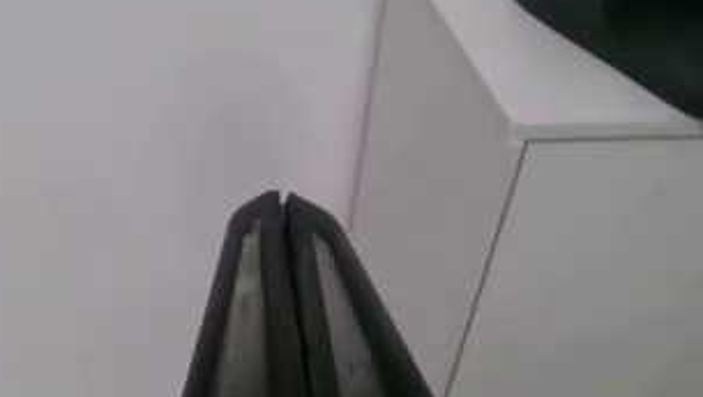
additional distance pixel (570, 335) beyond pixel (678, 121): 7.6 centimeters
pixel (505, 33) depth value: 40.4 centimeters
estimated 3D distance, pixel (674, 315) to pixel (443, 17): 20.3 centimeters
pixel (443, 17) depth estimate: 41.6 centimeters
pixel (674, 315) camera depth: 43.5 centimeters
further back: pixel (42, 296) or pixel (240, 17): pixel (42, 296)
